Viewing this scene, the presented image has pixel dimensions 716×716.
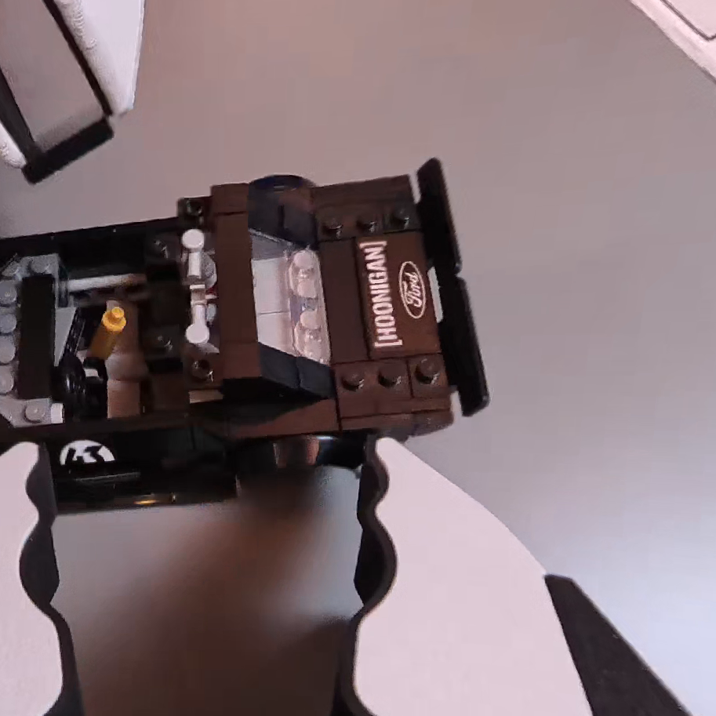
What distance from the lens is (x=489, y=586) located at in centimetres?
9.0

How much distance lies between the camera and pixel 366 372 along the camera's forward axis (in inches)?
5.75

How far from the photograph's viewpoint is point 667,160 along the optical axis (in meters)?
0.216

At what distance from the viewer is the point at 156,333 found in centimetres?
14.6

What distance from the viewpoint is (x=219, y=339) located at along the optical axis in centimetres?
13.7

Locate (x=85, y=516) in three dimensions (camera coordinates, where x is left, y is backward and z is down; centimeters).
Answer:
(7.0, -14.8, 4.1)

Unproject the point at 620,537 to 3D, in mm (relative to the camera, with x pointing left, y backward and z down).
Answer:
(-60, -162, 44)

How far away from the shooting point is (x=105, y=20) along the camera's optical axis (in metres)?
0.114

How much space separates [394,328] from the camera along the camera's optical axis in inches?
5.98

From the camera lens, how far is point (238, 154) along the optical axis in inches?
8.11

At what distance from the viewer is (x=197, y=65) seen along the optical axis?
22.1 cm
